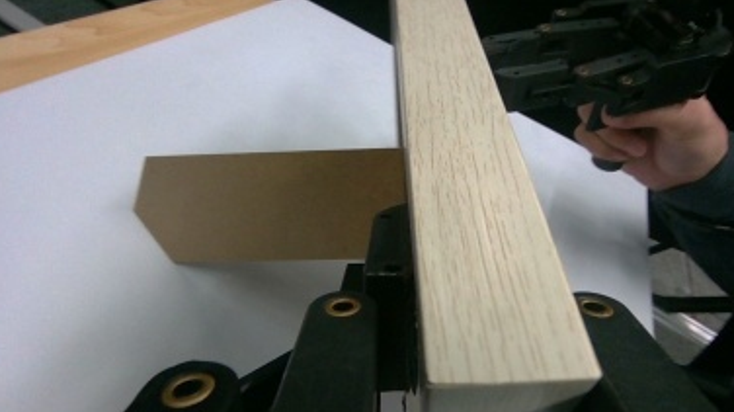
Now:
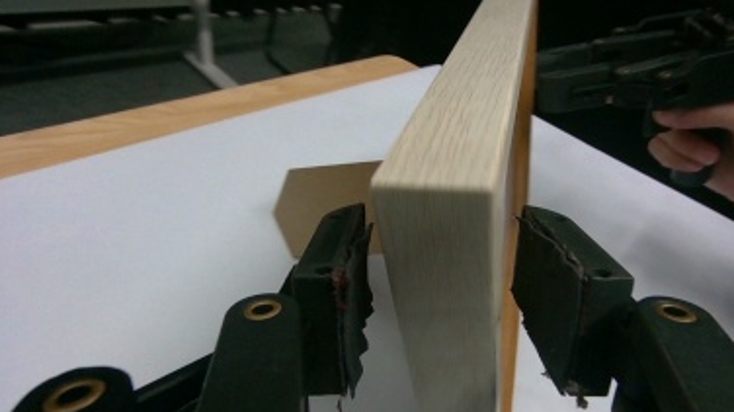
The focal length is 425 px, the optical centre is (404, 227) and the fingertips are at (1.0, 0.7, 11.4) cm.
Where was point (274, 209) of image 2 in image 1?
[134, 206]
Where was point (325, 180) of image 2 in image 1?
[198, 171]
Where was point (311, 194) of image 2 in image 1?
[184, 188]
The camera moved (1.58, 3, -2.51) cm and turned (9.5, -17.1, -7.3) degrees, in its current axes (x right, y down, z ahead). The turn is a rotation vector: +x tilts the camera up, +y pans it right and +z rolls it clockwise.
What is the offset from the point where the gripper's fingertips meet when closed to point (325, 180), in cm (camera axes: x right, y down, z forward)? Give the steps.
Match in image 1: (198, 171)
Lens distortion: small
Corrected for the turn = (198, 171) rotated by (-9.5, 17.1, 7.3) degrees = (343, 228)
Shift in y = 228 - 180 = 48 px
Pixels from centre = 228 - 227 = 1 px
Depth = (focal length · move down - pixels from centre · move ahead) / shift = (425 · 3 - 1 · (-2.51)) / 48 = (1275 - (-2.51)) / 48 = 1277.51 / 48 = 26.6 cm
Right of the camera = (x - centre x) · depth / focal length = (325 - 404) · 26.6 / 425 = -4.9 cm
Down from the camera = (y - centre y) · depth / focal length = (180 - 227) · 26.6 / 425 = -2.9 cm
From the fingertips = (right, down, depth) - fingertips = (-4.9, -2.9, 26.6) - (1.0, 0.7, 11.4) = (-5.9, -3.6, 15.2) cm
Between the fingers? no
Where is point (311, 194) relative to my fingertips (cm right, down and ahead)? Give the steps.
Match in image 1: (184, 188)
Lens distortion: small
Corrected for the turn = (184, 188) rotated by (-9.5, 17.1, 7.3) degrees = (329, 242)
Shift in y = 242 - 194 = 48 px
Pixels from centre = 242 - 227 = 15 px
Depth = (focal length · move down - pixels from centre · move ahead) / shift = (425 · 3 - 15 · (-2.51)) / 48 = (1275 - (-37.65)) / 48 = 1312.65 / 48 = 27.3 cm
Right of the camera = (x - centre x) · depth / focal length = (311 - 404) · 27.3 / 425 = -6.0 cm
Down from the camera = (y - centre y) · depth / focal length = (194 - 227) · 27.3 / 425 = -2.1 cm
From the fingertips = (right, down, depth) - fingertips = (-6.0, -2.1, 27.3) - (1.0, 0.7, 11.4) = (-7.0, -2.8, 15.9) cm
Between the fingers? no
